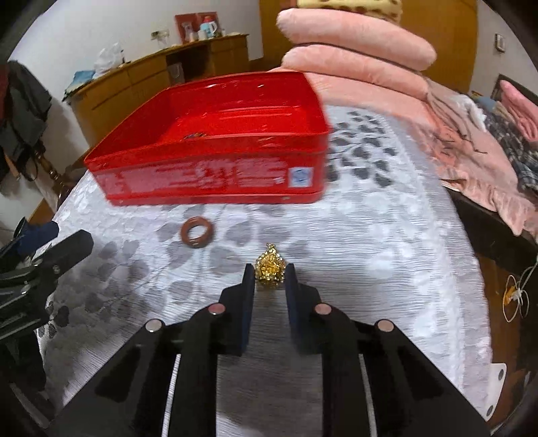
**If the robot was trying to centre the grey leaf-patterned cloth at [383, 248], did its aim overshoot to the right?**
no

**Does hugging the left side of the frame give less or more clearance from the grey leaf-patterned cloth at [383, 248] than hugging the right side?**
more

